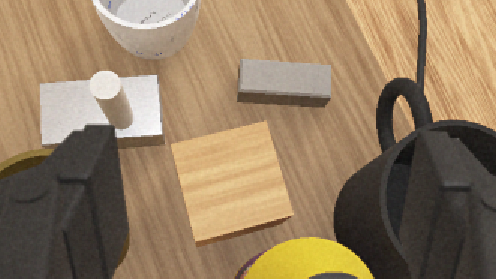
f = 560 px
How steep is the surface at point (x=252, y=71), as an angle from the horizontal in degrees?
0°
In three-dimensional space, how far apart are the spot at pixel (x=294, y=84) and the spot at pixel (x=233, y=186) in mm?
85 mm
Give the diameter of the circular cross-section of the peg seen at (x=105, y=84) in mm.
15 mm
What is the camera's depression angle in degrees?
75°
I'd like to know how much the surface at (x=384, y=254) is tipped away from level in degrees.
90°
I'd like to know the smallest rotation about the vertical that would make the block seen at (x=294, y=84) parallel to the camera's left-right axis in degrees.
2°
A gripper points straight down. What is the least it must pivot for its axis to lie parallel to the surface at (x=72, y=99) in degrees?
90°
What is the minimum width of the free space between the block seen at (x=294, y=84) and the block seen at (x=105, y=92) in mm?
48 mm
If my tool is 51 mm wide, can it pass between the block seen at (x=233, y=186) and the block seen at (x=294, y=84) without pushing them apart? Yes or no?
no
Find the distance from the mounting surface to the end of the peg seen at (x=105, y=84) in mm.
57 mm
